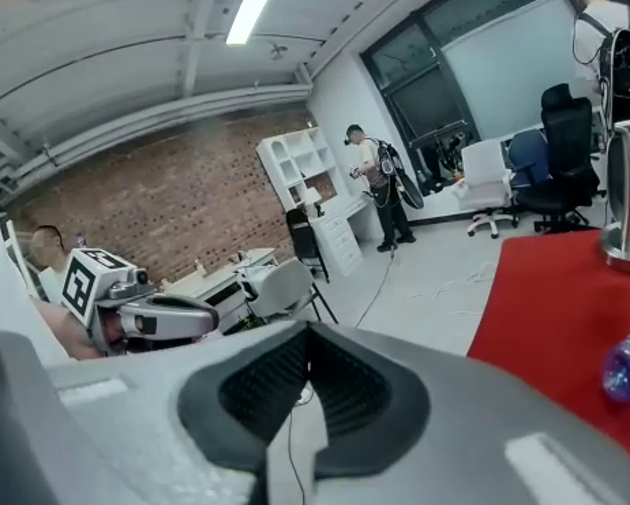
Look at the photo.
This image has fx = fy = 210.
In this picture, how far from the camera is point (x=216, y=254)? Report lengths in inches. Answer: ~86.8 in.
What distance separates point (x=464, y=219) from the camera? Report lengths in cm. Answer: ~218.2 cm.
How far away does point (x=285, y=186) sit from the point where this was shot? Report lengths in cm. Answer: ~236.9 cm.
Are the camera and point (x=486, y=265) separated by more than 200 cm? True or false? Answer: False.
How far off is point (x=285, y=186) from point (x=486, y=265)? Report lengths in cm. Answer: ~218.9 cm.
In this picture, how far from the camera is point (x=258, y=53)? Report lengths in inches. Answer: ~67.4 in.
